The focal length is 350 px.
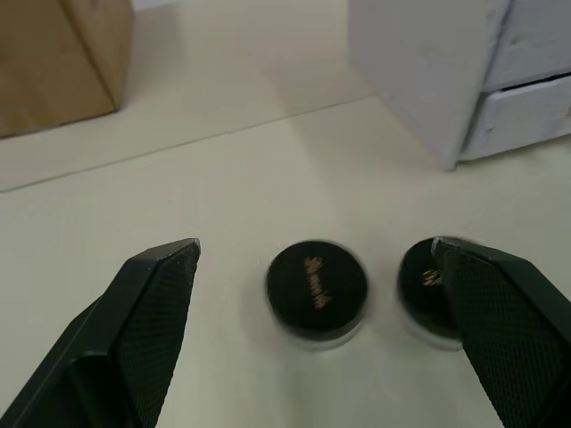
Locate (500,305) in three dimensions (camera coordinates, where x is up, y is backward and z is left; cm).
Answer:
(-1.9, -7.1, -4.5)

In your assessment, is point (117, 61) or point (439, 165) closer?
point (439, 165)

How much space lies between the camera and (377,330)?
183mm

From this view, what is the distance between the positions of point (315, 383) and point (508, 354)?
0.391 ft

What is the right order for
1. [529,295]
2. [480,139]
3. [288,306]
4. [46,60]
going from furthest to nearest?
[46,60], [480,139], [288,306], [529,295]

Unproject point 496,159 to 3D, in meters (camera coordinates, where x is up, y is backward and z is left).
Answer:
(0.041, -0.249, -0.154)

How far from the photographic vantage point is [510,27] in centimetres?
17.3

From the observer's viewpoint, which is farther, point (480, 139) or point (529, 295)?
point (480, 139)

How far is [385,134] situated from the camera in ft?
0.95

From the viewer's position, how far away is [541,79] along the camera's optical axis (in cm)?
20.6

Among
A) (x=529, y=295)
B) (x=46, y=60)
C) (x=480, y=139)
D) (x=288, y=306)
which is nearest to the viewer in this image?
(x=529, y=295)

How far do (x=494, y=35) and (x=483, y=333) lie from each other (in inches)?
6.68

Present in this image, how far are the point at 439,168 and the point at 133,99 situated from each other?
0.31 metres

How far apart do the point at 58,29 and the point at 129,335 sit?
1.056ft

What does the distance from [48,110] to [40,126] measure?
0.068ft

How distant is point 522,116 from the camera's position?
0.22 meters

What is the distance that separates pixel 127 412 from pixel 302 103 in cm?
30.4

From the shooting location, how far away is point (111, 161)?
306 mm

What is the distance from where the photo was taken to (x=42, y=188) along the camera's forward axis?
0.29 m

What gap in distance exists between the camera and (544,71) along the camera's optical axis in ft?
0.65

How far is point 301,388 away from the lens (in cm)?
17.0

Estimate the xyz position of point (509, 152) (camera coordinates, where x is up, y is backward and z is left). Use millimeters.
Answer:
(46, -255, -168)

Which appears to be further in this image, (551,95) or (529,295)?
(551,95)
